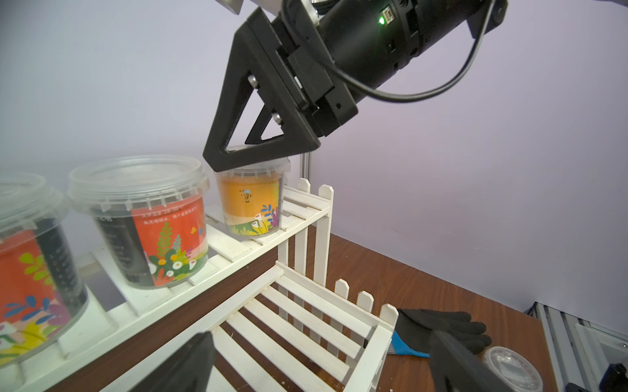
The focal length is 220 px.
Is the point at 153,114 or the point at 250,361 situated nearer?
the point at 250,361

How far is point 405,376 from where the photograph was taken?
374 mm

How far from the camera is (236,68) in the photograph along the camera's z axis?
123mm

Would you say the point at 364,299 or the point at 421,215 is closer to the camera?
the point at 364,299

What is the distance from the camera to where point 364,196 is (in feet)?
2.31

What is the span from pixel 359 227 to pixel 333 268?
7.84 inches

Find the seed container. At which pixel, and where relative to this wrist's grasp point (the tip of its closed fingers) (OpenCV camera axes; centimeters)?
(251, 206), offset (-5.3, -5.5, 8.8)

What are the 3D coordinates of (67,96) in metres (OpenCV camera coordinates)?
(-0.375, -0.167, 0.335)

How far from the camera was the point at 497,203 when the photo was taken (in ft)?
1.69

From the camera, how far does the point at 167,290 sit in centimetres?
14.3

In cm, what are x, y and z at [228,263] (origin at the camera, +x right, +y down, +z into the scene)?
(-6.7, 3.7, 17.2)

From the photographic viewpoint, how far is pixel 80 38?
32.7 cm

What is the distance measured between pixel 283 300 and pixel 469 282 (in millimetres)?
540

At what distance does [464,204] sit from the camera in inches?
21.74

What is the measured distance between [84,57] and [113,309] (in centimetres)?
40.8

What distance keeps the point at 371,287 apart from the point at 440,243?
9.34 inches

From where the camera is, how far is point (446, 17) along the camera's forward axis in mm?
132

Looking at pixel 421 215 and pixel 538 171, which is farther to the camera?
pixel 421 215
